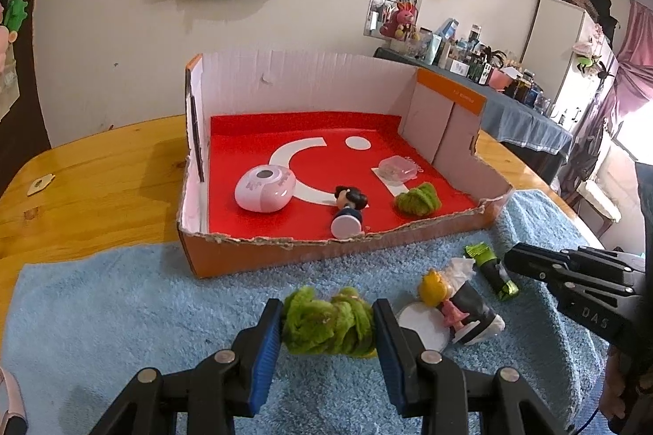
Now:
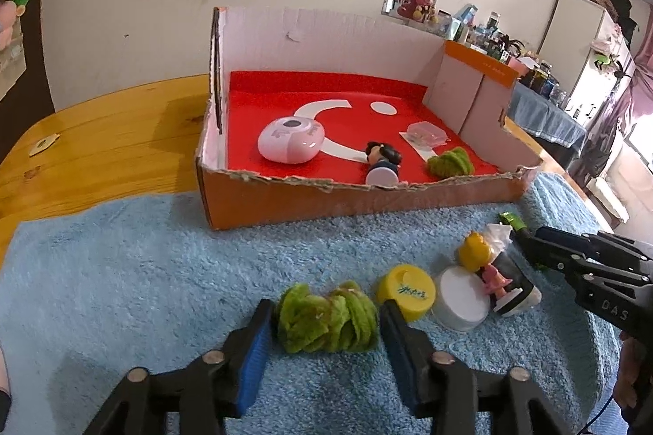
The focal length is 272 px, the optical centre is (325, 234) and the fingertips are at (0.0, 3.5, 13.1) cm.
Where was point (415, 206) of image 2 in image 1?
[381, 245]
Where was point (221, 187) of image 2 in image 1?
[199, 246]
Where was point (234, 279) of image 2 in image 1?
[216, 323]
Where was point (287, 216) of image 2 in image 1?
[261, 264]
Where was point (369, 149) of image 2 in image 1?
[338, 193]
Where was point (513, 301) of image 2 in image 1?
[471, 333]
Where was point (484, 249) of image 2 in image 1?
[440, 288]
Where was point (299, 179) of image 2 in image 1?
[264, 240]
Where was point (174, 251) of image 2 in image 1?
[165, 299]
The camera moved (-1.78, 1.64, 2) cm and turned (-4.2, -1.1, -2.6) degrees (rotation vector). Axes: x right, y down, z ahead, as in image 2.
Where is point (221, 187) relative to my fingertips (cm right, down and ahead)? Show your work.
Match in image 1: (199, 246)
Lens distortion: too large to triangulate
Depth by eye ≈ 12.4 cm
Right of the camera ≈ -5.0 cm
Down from the camera ≈ -2.3 cm
Offset = (right, down, depth) - fingertips = (-5.0, -2.3, 12.4) - (0.0, 3.5, 13.1) = (-5.0, -5.8, -0.7) cm
If I closed now, would that point be between the fingertips? no
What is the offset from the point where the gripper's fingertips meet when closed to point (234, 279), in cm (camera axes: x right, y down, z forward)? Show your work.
Match in image 1: (216, 323)
Lens distortion: too large to triangulate
Depth by eye ≈ 13.6 cm
Right of the camera ≈ -4.8 cm
Down from the camera ≈ 2.4 cm
Offset = (right, down, depth) - fingertips = (-4.8, 2.4, 13.6) - (0.0, 3.5, 13.1) = (-4.8, -1.1, 0.5) cm
If I closed now, would that point be between the fingertips? maybe
